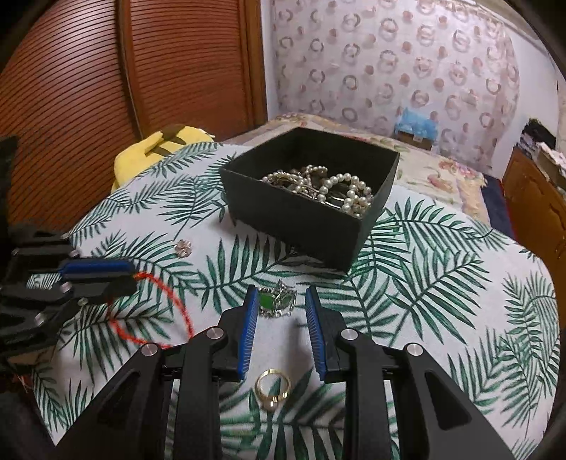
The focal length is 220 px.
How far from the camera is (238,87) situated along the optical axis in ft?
3.326

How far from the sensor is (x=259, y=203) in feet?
0.567

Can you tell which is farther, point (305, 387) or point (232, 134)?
point (232, 134)

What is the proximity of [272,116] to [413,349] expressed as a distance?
2469 millimetres

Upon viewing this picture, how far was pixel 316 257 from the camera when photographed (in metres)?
0.173

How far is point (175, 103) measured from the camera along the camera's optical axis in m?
0.744

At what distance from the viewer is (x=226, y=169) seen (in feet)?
0.566

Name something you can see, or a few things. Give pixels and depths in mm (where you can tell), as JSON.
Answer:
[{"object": "gold ring", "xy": [272, 387]}, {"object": "green pendant", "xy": [276, 301], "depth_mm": 144}, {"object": "bed", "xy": [424, 159], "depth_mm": 928}, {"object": "leaf-print cloth", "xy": [442, 283], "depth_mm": 147}]

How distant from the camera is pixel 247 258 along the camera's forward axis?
0.180 meters

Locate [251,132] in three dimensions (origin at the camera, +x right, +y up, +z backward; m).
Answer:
(-0.166, 0.569, -1.068)

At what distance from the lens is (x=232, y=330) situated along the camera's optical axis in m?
0.079

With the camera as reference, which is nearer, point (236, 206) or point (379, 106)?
point (236, 206)

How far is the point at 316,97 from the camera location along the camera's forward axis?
5.810 feet

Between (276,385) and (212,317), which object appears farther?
(212,317)

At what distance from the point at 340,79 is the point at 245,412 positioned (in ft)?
7.118

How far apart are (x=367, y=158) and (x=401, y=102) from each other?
73.63 inches

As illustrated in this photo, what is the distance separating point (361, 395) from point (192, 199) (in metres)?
0.257

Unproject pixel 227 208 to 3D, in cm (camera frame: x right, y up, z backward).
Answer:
(-5.9, 3.3, -22.9)
